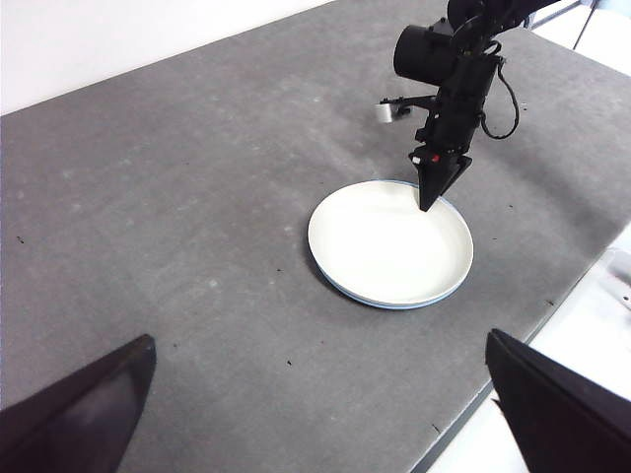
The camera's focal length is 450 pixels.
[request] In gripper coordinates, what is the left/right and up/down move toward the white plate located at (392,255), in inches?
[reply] It's 3.4 in right and 5.8 in down in the gripper's frame.
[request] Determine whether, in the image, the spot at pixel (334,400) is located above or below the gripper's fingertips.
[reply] The spot at pixel (334,400) appears below the gripper's fingertips in the image.
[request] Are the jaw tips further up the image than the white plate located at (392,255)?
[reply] No.
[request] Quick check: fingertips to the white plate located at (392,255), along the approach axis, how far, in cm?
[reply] About 41.3 cm.
